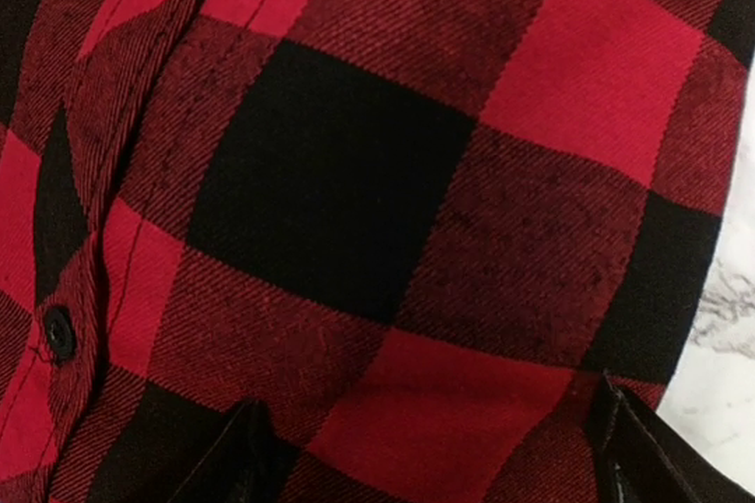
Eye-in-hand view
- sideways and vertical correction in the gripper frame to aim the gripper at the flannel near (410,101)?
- 0.3 centimeters to the left and 6.0 centimeters up.
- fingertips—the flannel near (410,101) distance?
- 7.0 centimeters.
